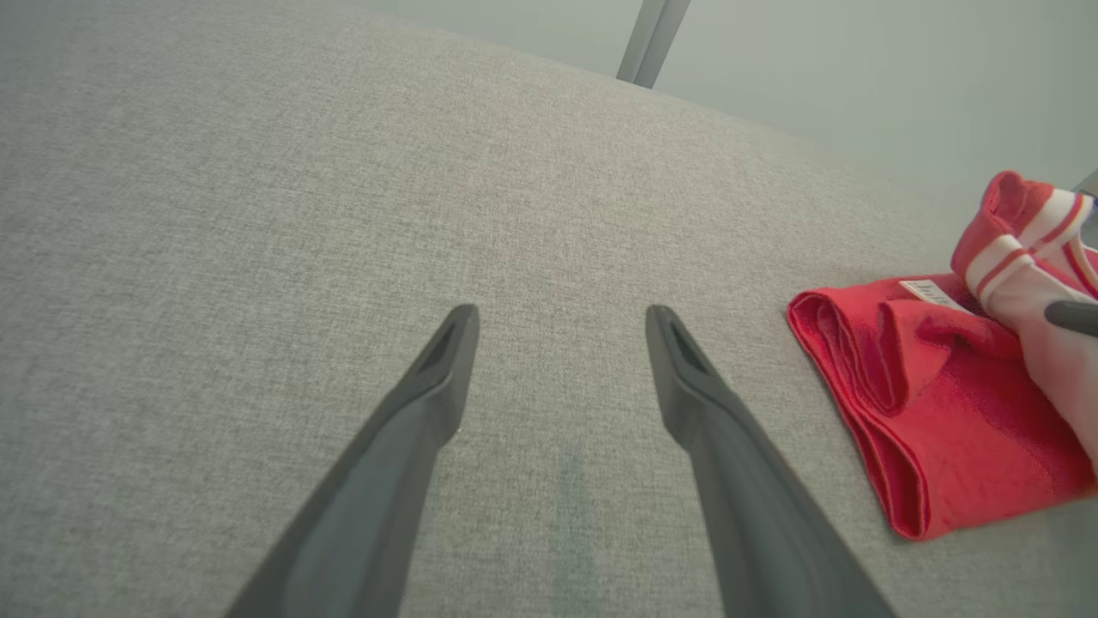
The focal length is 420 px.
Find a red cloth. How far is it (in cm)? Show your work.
Pixel: (974, 457)
Endpoints: (883, 280), (1002, 518)
Span in pixels = √((1002 - 883)² + (518 - 280)²) = 266 px
Real span ≈ 11.4 cm
Distance from the camera = focal length × real span / span in pixels = 420 × 11.4 / 266 = 18.0 cm
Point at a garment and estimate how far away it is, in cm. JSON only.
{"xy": [1019, 281], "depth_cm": 17.1}
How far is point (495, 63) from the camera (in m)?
0.327
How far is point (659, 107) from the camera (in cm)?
35.7
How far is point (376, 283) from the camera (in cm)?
15.8
